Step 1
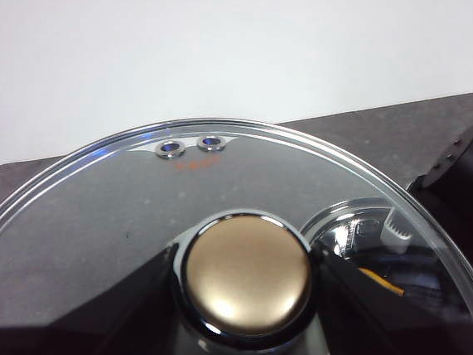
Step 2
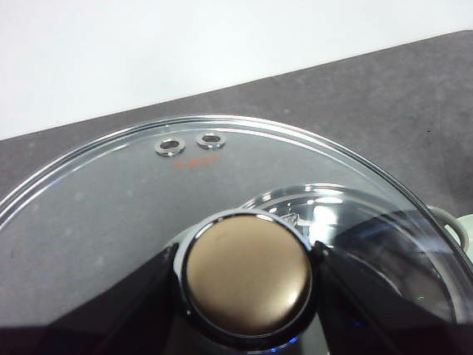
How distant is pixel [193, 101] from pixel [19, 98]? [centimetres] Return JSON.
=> {"result_cm": 31.7}
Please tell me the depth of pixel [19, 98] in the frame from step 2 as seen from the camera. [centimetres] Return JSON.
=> {"result_cm": 68.3}
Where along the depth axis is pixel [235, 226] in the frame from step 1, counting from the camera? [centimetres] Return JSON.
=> {"result_cm": 11.5}
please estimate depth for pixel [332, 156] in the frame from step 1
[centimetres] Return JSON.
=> {"result_cm": 20.6}
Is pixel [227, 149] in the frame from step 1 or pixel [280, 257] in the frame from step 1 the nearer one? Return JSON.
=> {"result": "pixel [280, 257] in the frame from step 1"}
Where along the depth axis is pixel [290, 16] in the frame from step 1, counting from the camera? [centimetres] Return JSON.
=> {"result_cm": 74.6}
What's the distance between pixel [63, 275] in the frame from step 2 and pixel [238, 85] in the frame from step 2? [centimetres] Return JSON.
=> {"result_cm": 71.2}
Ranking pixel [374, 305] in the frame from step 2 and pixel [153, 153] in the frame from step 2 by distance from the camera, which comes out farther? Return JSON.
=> {"result": "pixel [153, 153] in the frame from step 2"}
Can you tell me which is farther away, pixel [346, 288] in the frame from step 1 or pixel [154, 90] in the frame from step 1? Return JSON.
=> {"result": "pixel [154, 90] in the frame from step 1"}
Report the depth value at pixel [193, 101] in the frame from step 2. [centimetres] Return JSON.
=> {"result_cm": 79.9}
